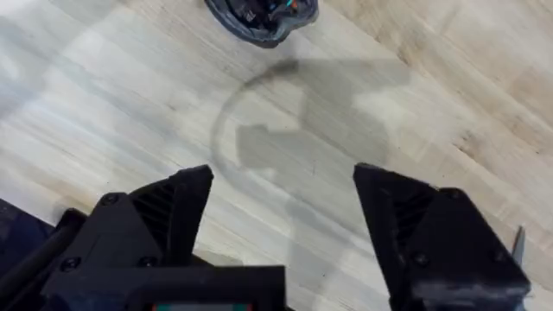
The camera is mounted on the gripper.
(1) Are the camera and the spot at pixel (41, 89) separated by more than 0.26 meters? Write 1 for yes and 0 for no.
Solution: 1
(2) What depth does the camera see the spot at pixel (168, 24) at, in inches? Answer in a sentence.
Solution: In camera coordinates, the spot at pixel (168, 24) has a depth of 14.9 inches.
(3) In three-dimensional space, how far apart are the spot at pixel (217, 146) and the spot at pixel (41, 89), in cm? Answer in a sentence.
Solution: From the spot at pixel (217, 146) to the spot at pixel (41, 89) it is 22.8 centimeters.
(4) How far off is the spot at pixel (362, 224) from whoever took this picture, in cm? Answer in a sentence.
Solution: The spot at pixel (362, 224) is at a depth of 45.1 centimeters.
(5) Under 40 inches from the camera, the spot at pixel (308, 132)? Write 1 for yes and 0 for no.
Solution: 1
